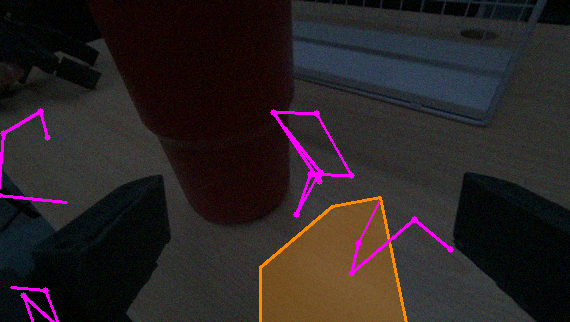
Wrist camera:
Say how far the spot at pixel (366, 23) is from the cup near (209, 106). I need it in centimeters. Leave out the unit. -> 46
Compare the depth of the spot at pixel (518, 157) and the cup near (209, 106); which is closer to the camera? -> cup near (209, 106)
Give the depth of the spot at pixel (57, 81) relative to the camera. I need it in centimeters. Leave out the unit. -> 37
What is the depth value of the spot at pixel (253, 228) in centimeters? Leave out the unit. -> 18
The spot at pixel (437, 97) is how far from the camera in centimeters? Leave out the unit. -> 26
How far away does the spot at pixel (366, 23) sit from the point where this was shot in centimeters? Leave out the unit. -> 49
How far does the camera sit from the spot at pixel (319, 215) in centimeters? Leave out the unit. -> 18
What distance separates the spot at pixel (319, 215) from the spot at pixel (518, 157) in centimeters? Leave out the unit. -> 16
